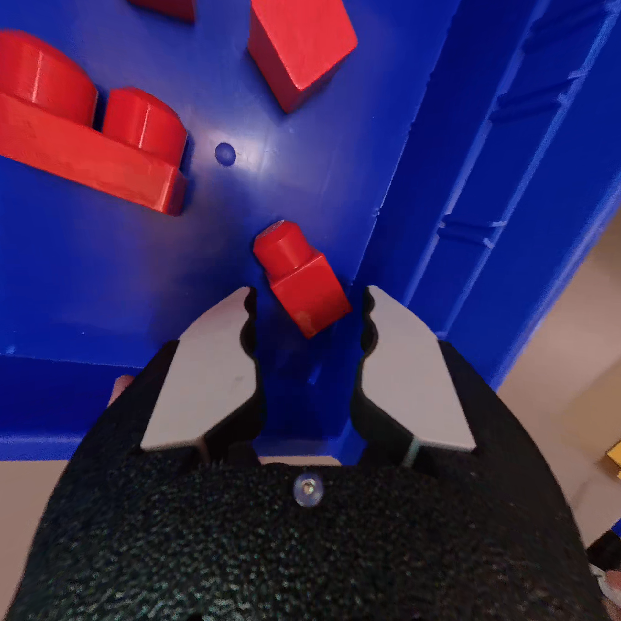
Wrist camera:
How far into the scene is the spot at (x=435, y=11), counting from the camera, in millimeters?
I'd estimate 127 mm.
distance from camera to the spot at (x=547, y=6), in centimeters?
It's roughly 9.3 cm from the lens.
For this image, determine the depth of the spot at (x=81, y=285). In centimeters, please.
13.5 cm.
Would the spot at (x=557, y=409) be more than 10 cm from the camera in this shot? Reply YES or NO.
YES
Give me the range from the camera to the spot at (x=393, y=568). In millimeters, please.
40 mm, roughly.
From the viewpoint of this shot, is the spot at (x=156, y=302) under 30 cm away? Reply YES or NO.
YES
